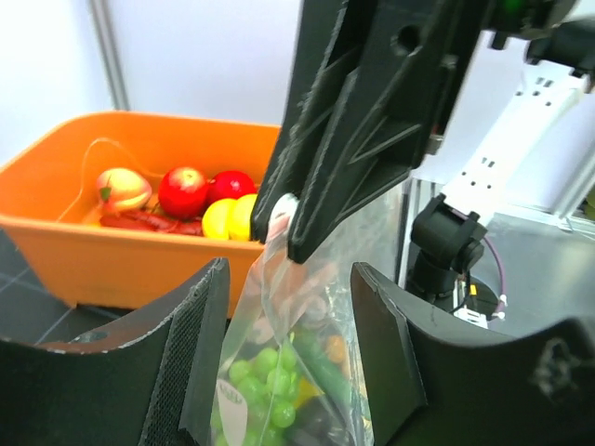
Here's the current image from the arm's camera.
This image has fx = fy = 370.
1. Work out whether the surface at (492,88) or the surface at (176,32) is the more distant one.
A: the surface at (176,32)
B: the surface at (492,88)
A
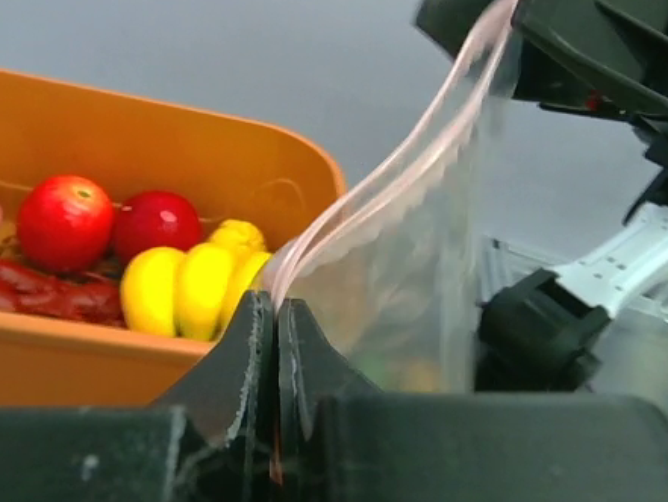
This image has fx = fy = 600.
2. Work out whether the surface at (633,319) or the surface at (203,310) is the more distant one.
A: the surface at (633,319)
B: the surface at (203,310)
A
